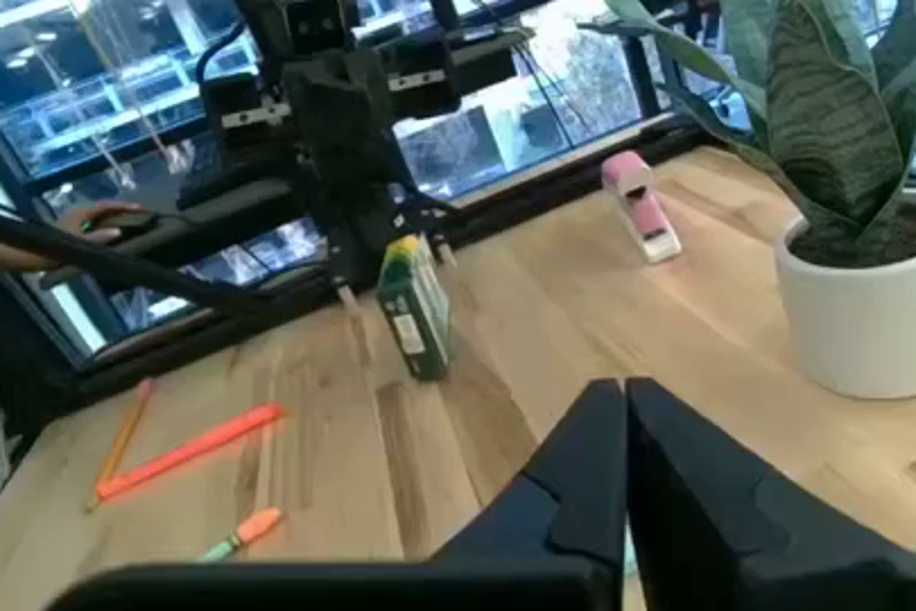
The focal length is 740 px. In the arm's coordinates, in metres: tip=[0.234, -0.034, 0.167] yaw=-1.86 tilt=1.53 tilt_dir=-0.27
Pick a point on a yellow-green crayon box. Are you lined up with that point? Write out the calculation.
Yellow-green crayon box: at (415, 302)
Spot straight below the gripper: below the image
Error right in the image ≈ -0.153 m
Error up in the image ≈ 0.369 m
Image right, in the arm's axes = (cos(yaw), sin(yaw)) = (cos(-1.86), sin(-1.86)) = (-0.285, -0.958)
Image up, in the arm's axes = (-sin(yaw), cos(yaw)) = (0.958, -0.285)
Move = error right × image right + error up × image up = -0.153 × (-0.285, -0.958) + 0.369 × (0.958, -0.285) = (0.397, 0.041) m
New position = tip + move = (0.234, -0.034) + (0.397, 0.041) = (0.631, 0.007) m
Distance to move = √(0.397² + 0.041²) = 0.399 m
Lined up (within 0.02 m)? 0.399 ≥ 0.02, so no
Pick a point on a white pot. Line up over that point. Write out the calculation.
White pot: at (887, 322)
Spot straight below the gripper: below the image
Error right in the image ≈ 0.107 m
Error up in the image ≈ 0.215 m
Image right, in the arm's axes = (cos(yaw), sin(yaw)) = (cos(-1.86), sin(-1.86)) = (-0.285, -0.958)
Image up, in the arm's axes = (-sin(yaw), cos(yaw)) = (0.958, -0.285)
Move = error right × image right + error up × image up = 0.107 × (-0.285, -0.958) + 0.215 × (0.958, -0.285) = (0.175, -0.164) m
New position = tip + move = (0.234, -0.034) + (0.175, -0.164) = (0.409, -0.198) m
Distance to move = √(0.175² + (-0.164)²) = 0.240 m
Lined up to begin with (within 0.02 m)? 0.240 ≥ 0.02, so no
